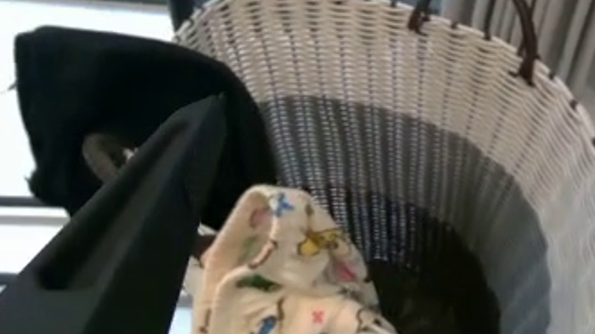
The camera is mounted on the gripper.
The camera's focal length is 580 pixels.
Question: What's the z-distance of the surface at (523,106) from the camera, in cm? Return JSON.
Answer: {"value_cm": 55.1}

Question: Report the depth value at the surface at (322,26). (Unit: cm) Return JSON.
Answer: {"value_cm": 67.2}

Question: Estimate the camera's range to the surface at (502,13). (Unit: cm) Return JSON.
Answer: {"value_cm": 109.3}

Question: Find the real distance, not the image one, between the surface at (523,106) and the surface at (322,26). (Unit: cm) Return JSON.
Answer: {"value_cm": 25.3}

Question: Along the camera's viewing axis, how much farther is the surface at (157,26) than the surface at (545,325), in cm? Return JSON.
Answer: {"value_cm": 86.6}

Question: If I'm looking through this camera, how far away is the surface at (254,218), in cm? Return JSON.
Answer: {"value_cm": 34.5}

